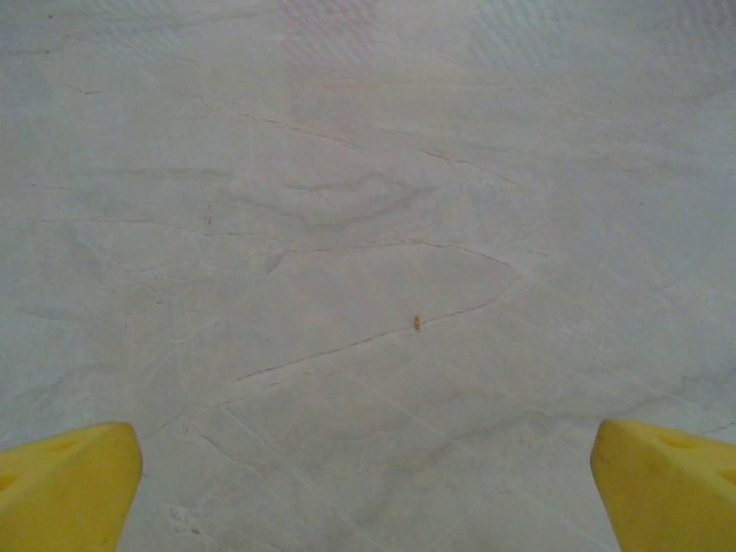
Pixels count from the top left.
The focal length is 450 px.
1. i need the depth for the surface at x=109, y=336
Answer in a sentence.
It's 7 inches away.
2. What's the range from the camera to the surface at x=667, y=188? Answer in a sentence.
I'd say 9 inches.
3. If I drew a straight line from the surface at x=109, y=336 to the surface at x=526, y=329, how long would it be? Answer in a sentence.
The distance is about 6 inches.
